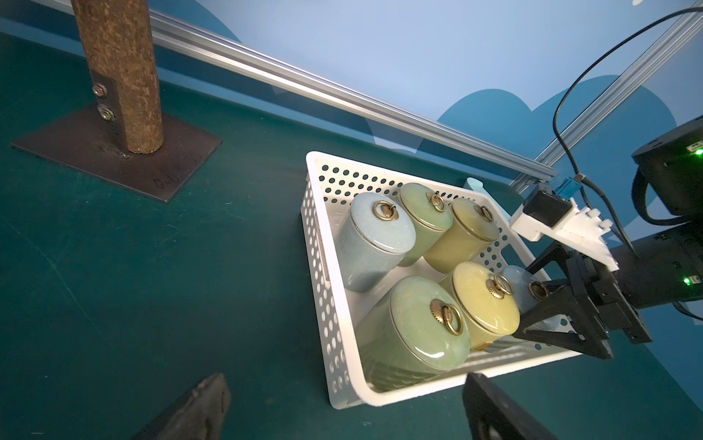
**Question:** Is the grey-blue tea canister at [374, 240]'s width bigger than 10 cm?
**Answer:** No

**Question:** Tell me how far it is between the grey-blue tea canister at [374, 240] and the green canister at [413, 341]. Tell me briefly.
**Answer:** It comes to 8.9 cm.

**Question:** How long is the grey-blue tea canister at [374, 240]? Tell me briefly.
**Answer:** About 10.4 cm, I think.

